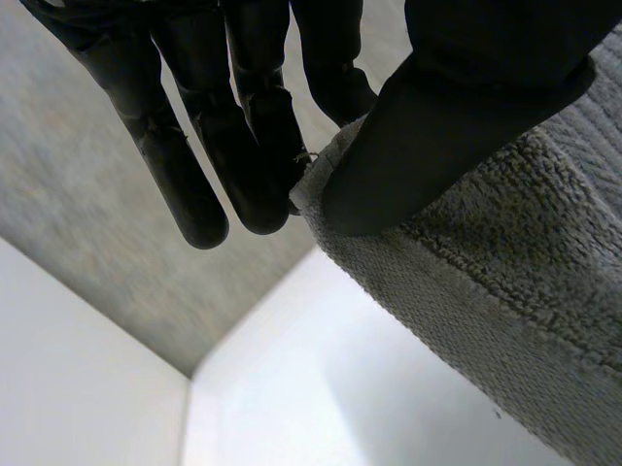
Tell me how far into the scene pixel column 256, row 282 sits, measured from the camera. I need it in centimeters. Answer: 64.6cm.
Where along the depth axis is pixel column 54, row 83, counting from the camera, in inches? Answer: Its depth is about 20.7in.
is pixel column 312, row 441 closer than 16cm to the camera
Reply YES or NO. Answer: NO
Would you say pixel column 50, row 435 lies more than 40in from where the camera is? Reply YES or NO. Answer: NO
